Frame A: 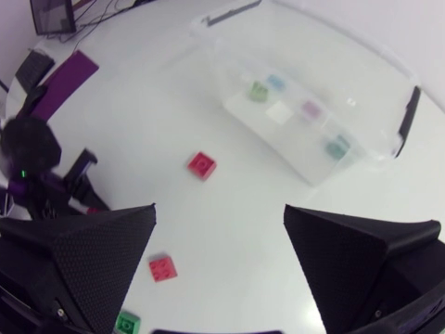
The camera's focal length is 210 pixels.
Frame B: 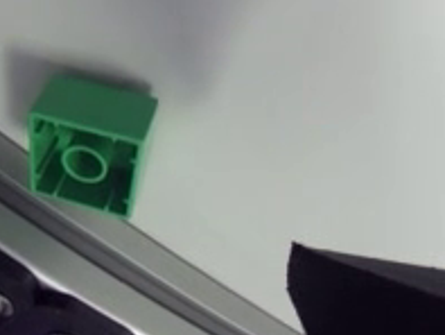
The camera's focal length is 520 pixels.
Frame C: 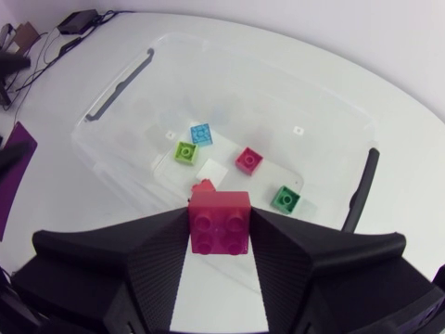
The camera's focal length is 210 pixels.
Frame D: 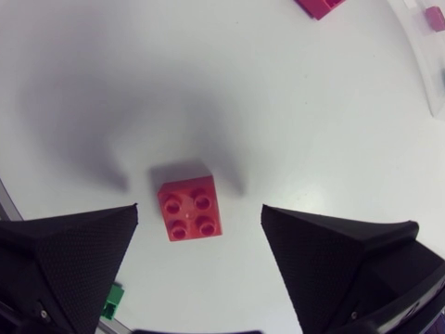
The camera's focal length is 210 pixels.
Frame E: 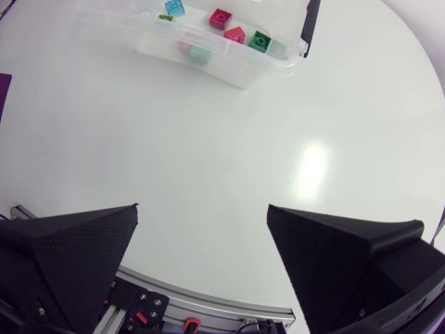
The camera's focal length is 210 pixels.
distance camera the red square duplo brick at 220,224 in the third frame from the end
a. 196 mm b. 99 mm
b.
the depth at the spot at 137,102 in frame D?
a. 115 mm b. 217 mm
a.
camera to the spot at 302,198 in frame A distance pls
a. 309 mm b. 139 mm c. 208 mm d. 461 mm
a.
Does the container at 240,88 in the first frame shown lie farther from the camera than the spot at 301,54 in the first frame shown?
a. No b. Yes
a.
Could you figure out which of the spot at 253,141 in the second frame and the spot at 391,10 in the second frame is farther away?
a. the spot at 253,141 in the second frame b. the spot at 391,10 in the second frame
a.
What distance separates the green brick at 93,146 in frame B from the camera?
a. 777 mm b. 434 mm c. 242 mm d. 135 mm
d.
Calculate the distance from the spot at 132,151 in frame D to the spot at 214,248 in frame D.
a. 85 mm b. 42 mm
a.
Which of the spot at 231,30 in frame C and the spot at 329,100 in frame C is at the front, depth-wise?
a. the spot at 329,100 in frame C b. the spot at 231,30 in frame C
a.
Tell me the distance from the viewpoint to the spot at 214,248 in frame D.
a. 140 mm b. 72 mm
a.
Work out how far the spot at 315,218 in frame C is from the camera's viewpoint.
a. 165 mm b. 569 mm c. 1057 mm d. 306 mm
d.
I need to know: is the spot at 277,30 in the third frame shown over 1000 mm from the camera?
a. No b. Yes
a.
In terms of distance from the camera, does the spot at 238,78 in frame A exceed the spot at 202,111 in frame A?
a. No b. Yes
a.
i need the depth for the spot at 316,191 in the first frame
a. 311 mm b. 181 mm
a.
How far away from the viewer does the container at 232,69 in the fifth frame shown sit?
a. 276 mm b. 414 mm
a.
